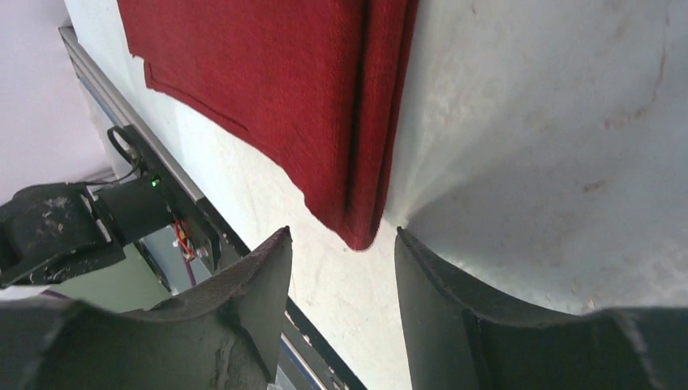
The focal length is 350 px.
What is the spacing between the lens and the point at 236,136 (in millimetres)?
213

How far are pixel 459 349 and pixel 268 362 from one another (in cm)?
5.9

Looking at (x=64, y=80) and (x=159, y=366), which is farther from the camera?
(x=64, y=80)

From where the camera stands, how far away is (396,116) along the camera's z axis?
123mm

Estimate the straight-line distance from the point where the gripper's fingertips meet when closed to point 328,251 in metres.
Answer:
0.058

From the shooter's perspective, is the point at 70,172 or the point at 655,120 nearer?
the point at 655,120

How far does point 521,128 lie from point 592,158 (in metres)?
0.019

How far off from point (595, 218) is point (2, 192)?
2.626 feet

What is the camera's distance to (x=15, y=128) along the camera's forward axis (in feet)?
1.735

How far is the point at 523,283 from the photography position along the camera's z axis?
0.117 metres

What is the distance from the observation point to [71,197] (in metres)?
0.331

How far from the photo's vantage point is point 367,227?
15.1cm

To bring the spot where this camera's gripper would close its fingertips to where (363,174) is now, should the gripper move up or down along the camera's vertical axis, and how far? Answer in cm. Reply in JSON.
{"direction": "up", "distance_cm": 2.5}

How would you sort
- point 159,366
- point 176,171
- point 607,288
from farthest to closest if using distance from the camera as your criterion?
1. point 176,171
2. point 607,288
3. point 159,366

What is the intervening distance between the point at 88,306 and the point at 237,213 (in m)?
0.261

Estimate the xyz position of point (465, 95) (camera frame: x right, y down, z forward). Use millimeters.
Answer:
(35, -30, 104)

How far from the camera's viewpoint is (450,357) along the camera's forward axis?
0.070 metres

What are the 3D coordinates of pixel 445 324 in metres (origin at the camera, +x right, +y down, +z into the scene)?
(0.021, 0.027, 0.074)

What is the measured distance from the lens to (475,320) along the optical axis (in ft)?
0.199

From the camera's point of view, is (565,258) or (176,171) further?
(176,171)

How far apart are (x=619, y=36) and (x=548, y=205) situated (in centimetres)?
4.5

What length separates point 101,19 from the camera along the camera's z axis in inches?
13.14

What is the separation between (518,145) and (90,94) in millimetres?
598

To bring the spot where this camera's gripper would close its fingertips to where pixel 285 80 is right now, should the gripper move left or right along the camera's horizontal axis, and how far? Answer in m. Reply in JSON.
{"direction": "left", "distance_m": 0.024}

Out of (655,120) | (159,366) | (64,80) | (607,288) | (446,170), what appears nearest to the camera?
(159,366)

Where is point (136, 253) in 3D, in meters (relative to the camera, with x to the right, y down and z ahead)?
(-0.506, 0.141, 0.835)

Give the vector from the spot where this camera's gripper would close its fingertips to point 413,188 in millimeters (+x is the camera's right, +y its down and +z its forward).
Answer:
(27, -20, -14)
